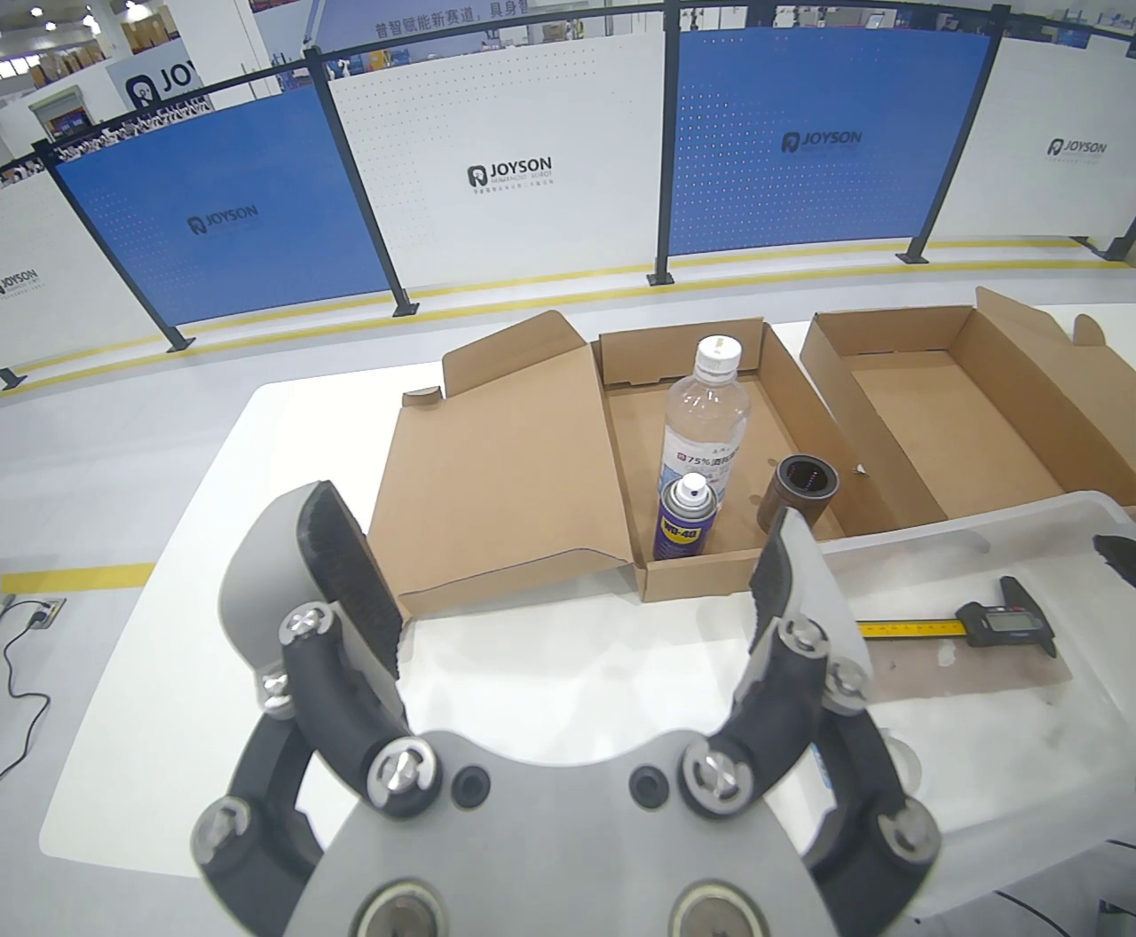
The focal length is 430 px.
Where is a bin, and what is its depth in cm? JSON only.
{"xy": [978, 522], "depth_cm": 29.3}
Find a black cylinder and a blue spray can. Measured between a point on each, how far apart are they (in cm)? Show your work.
Black cylinder: pixel (800, 494), depth: about 34.8 cm
Blue spray can: pixel (687, 522), depth: about 32.3 cm
Gap across the image: about 10.4 cm
Depth gap = 34.8 - 32.3 = 2.5 cm
Total distance = sqrt(gap across the image^2 + depth gap^2) = sqrt(10.4^2 + 2.5^2) = 10.7 cm
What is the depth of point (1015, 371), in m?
0.449
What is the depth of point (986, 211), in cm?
214.6
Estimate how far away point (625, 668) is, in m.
0.346
